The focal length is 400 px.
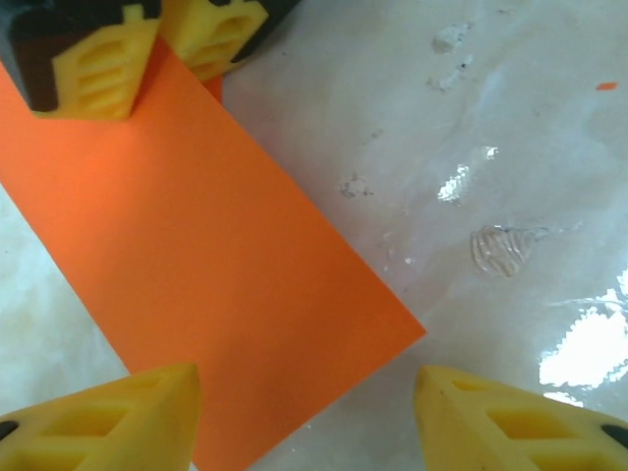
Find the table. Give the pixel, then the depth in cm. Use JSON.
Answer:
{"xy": [474, 142], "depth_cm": 10.5}

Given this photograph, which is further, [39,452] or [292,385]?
[292,385]

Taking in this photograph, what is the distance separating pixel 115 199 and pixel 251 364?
62mm

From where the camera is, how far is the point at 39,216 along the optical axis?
0.403 feet

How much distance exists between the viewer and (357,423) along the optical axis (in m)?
0.113

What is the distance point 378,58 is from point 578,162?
0.190 ft

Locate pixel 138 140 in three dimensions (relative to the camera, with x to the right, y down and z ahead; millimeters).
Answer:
(-50, -27, 112)

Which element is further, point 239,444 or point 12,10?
point 239,444

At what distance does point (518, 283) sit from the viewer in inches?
3.99

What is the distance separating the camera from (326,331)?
10.0cm

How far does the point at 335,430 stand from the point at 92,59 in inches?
4.44

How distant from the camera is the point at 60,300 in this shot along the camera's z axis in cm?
14.7

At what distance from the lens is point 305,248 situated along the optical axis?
0.102 meters

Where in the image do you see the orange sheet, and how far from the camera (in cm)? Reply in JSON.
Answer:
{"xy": [189, 265], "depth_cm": 11.1}

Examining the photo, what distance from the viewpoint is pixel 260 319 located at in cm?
10.5

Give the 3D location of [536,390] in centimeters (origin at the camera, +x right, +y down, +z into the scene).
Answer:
(5.5, 3.9, 10.0)

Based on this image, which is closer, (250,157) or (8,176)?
(250,157)

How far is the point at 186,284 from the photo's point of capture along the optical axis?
11.2 centimetres

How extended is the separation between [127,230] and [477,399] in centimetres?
9.9
